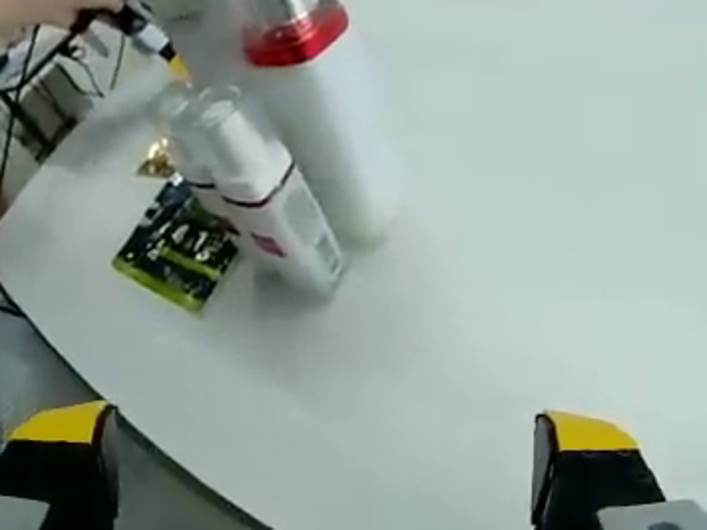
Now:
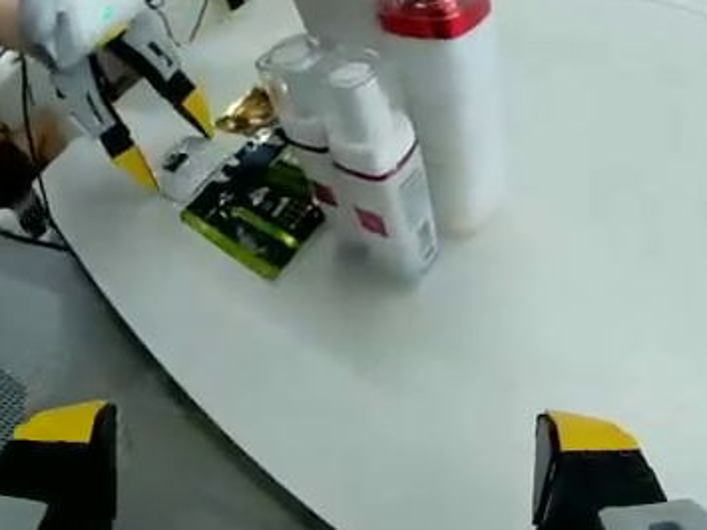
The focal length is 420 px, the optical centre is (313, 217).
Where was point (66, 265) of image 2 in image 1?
[18, 326]
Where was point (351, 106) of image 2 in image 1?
[222, 143]
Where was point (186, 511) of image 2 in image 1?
out of view
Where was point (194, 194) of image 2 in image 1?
[122, 241]
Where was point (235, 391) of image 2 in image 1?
[180, 422]
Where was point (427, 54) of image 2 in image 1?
[288, 80]
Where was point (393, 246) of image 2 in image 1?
[295, 264]
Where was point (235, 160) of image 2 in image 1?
[156, 203]
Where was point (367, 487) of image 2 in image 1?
[311, 495]
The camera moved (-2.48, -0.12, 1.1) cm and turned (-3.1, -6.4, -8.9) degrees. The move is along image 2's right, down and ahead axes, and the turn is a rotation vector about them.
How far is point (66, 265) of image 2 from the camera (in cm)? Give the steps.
Match in image 1: (18, 326)
Lens distortion: too large to triangulate
Depth by eye ≈ 32.5 cm
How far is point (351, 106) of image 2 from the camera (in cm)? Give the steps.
Match in image 1: (222, 143)
Lens distortion: small
With the camera's turn undone = (222, 143) rotated by (3.1, 6.4, 8.9) degrees = (283, 111)
Parallax in x = 283 − 351 = -68 px
Pixels from centre = 283 − 313 = -30 px
Depth = (focal length × move right − pixels from centre × move ahead) ÷ parallax = (420 × (-2.48) − (-30) × 1.1) ÷ (-68) = (-1041.6 − (-33)) ÷ (-68) = -1008.6 ÷ (-68) = 14.8 cm
